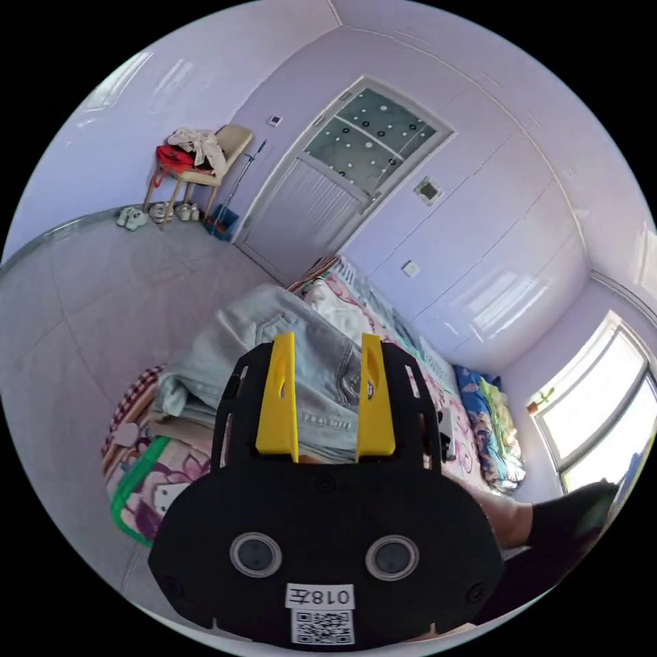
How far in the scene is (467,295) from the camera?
4.513 feet

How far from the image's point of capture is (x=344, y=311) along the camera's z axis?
678mm

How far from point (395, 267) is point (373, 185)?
0.663 m

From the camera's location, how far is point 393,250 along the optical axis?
1361 millimetres

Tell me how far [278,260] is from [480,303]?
1.821 meters

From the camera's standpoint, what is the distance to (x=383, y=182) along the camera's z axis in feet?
3.758

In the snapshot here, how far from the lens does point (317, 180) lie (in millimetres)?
1218

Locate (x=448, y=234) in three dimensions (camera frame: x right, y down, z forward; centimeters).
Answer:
(89.1, -75.2, 119.6)

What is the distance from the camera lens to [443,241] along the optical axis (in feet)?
4.049

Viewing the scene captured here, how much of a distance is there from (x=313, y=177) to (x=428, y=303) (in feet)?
4.551

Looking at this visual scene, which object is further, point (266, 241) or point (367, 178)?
point (266, 241)

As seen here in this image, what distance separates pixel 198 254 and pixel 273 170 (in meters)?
0.902

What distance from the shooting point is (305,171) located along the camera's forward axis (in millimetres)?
1194

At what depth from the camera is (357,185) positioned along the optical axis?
3.927 ft

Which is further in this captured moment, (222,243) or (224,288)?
(222,243)

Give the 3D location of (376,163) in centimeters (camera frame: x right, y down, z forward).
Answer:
(33.5, -127.1, 108.2)

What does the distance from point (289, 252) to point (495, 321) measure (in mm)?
1980

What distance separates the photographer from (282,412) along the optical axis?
0.239ft

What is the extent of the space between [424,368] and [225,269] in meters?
1.576

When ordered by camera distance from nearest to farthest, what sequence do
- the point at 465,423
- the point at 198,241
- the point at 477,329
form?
1. the point at 465,423
2. the point at 198,241
3. the point at 477,329

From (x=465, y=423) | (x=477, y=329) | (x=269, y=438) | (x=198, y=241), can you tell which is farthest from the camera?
(x=477, y=329)

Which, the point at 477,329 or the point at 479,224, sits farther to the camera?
the point at 477,329

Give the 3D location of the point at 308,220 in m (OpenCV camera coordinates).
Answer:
(-0.186, -0.906, 1.385)
